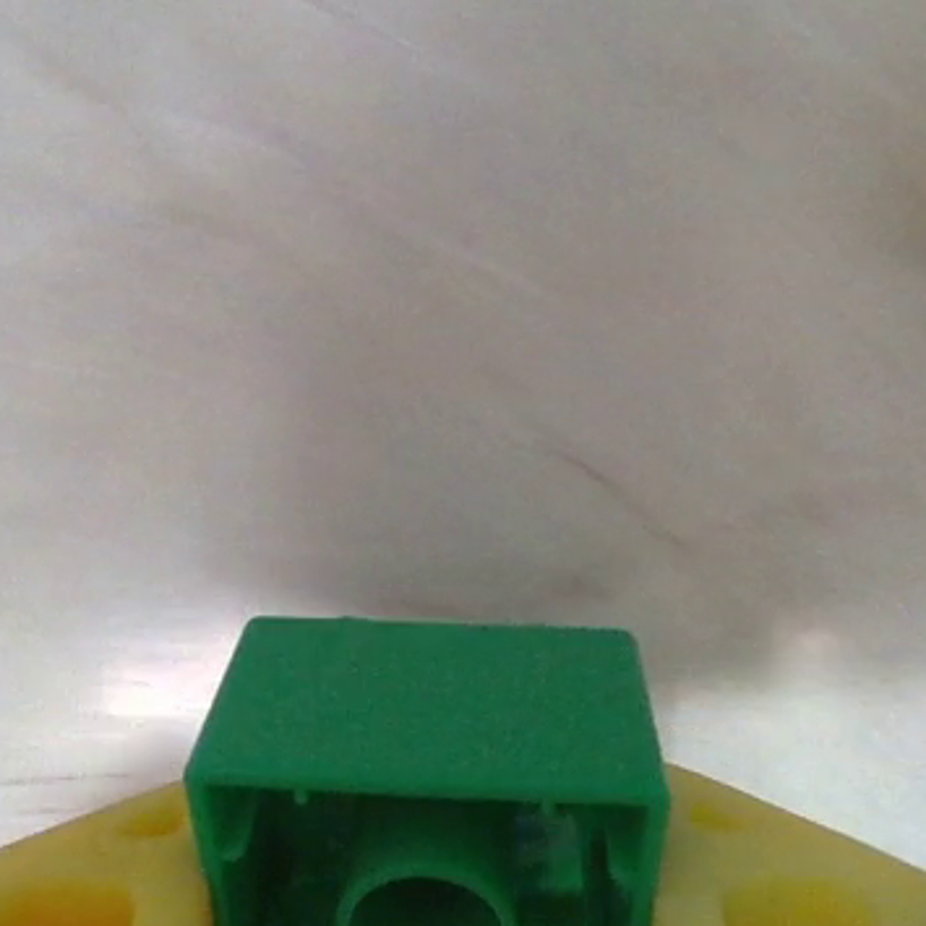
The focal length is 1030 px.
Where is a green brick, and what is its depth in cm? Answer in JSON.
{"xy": [429, 804], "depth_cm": 7.2}
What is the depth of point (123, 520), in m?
0.11
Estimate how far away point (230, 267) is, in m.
0.10
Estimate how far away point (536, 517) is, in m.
0.11
